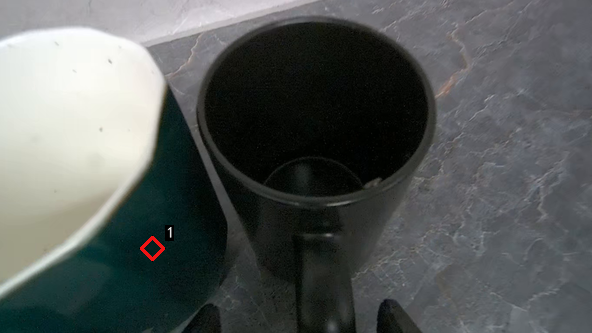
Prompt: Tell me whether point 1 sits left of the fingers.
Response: Yes.

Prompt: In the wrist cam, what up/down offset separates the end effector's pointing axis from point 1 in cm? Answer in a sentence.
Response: In the gripper frame, the vertical correction needed to align with point 1 is 3.2 centimetres up.

